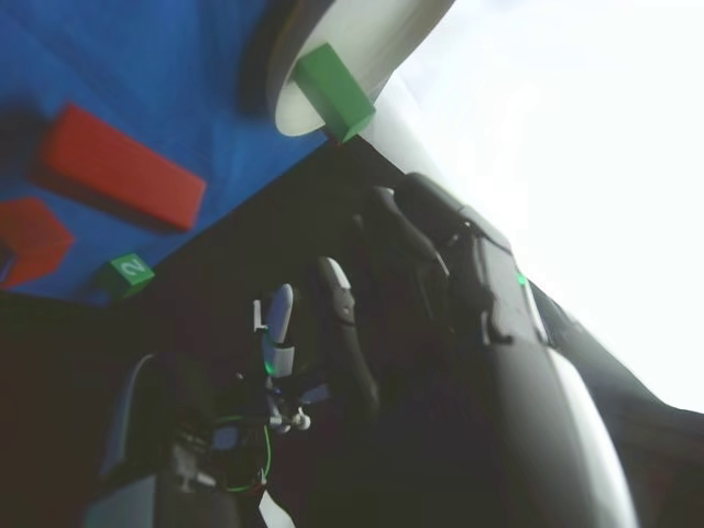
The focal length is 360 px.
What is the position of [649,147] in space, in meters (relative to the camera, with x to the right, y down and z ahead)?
(0.308, -0.151, 0.405)

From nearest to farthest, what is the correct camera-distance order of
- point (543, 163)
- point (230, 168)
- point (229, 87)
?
point (229, 87) < point (230, 168) < point (543, 163)

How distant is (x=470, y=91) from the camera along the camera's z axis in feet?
1.586

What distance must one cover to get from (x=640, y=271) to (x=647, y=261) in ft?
0.071

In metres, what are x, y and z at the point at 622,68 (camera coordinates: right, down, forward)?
(0.251, -0.217, 0.365)

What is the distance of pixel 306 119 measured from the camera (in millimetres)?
334

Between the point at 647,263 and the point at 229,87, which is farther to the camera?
the point at 647,263

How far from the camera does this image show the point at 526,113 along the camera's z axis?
460 millimetres

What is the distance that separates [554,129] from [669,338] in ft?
1.277

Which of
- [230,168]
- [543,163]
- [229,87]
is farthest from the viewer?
[543,163]

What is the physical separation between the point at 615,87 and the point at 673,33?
0.066 metres

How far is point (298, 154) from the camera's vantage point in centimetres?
49.6

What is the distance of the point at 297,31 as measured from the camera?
0.651ft

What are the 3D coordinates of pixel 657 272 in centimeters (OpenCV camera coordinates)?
(39.7, -1.3, 50.9)

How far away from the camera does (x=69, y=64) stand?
14.4 centimetres

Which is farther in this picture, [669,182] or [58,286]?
[669,182]

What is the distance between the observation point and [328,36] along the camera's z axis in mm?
275

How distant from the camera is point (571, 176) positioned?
486 millimetres

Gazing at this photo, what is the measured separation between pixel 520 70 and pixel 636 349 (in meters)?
0.507

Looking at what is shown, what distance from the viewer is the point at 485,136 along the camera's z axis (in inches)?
20.47

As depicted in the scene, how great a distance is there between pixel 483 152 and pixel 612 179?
174 millimetres

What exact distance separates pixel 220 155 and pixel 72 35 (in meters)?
0.178

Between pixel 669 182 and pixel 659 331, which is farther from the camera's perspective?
pixel 659 331
